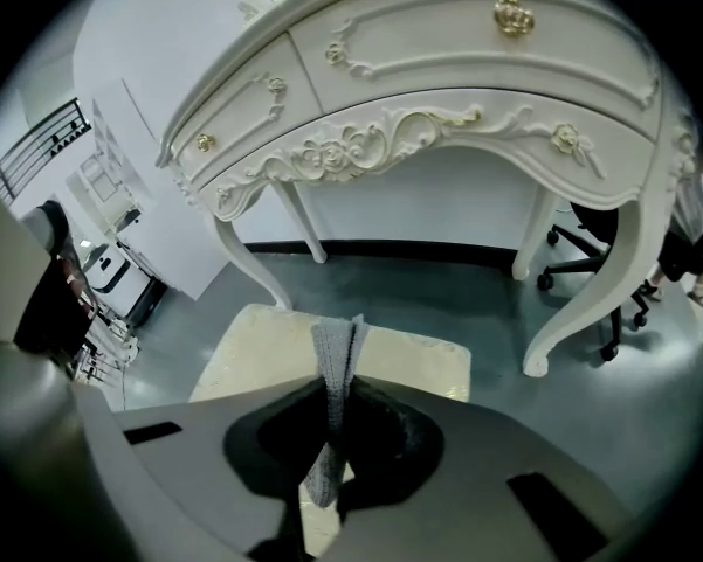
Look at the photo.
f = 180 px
The distance between the lens and the point at <337, 288> is 86 cm.
Along the camera's viewing axis, the point at <191, 244> is 111 cm out.
The point at <193, 255> sits 114 cm from the camera.
Of the point at <391, 220> and the point at <264, 351>, the shallower in depth is the point at <264, 351>.
The picture puts the point at <204, 330> at a depth of 96 cm.
